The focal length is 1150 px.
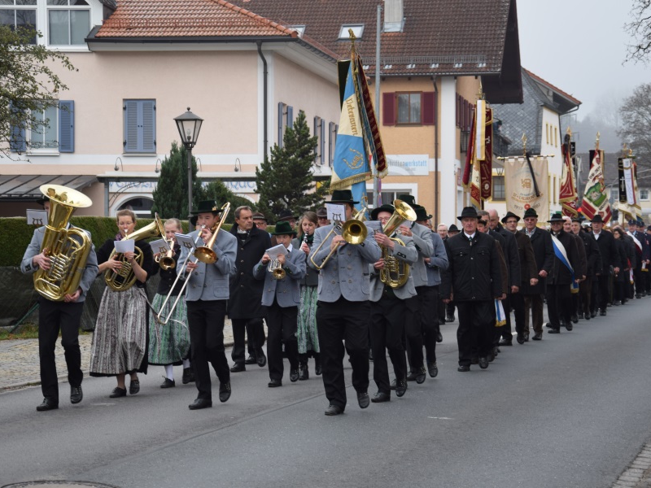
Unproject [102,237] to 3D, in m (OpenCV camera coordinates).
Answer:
(-4.02, -0.11, 20.70)

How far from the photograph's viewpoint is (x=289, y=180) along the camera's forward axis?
1072 inches

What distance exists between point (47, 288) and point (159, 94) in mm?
23133

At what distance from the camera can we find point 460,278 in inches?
553

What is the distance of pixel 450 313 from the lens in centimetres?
2335

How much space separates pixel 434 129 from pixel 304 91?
44.4ft

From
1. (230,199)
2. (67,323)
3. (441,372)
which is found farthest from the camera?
(230,199)

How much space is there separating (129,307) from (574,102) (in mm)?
71259

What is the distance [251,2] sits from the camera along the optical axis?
52.0 metres

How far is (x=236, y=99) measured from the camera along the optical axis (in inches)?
1300

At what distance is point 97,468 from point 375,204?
2268cm

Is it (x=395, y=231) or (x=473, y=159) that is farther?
(x=473, y=159)

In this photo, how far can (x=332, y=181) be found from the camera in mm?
16172

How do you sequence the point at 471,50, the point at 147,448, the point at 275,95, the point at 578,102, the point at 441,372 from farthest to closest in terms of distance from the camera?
1. the point at 578,102
2. the point at 471,50
3. the point at 275,95
4. the point at 441,372
5. the point at 147,448

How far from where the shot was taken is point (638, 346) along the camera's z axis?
17.3 meters

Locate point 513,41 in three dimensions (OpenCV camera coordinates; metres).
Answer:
(8.81, -9.49, 53.79)

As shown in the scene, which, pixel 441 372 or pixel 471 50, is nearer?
pixel 441 372

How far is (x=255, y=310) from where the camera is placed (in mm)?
14038

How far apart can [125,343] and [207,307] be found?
127 cm

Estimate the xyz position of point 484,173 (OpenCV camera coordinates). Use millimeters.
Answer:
(3815, -1688, 27599)

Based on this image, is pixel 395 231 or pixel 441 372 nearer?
pixel 395 231

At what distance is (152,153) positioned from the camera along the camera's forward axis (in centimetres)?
3315

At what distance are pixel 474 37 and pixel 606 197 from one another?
14.5 m
